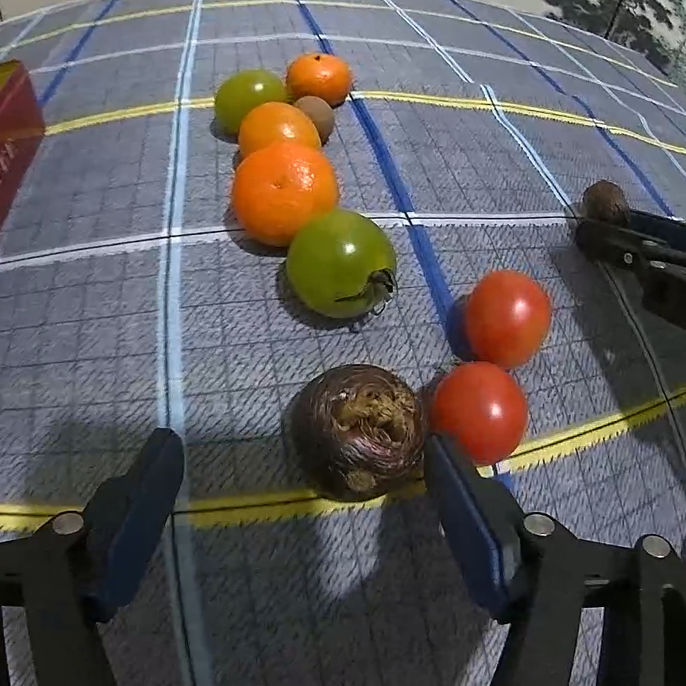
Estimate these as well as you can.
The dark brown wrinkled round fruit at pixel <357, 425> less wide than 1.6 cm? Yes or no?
No
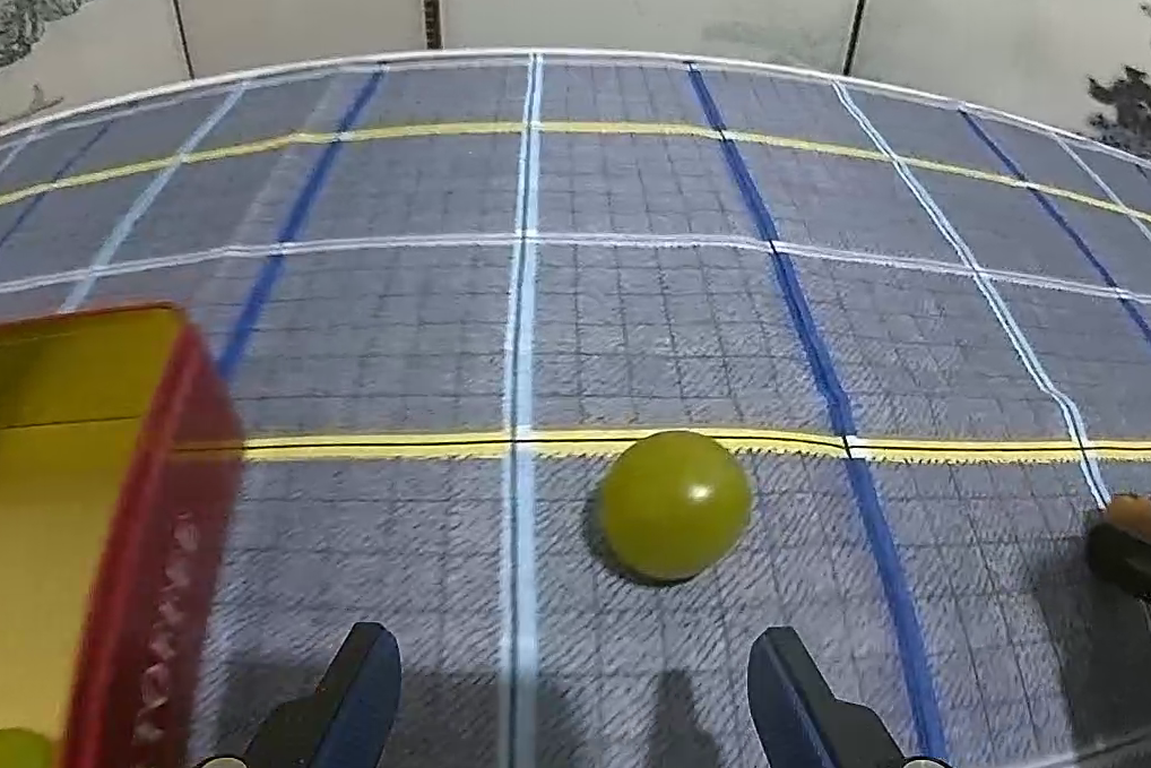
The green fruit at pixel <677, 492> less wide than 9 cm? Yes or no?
Yes
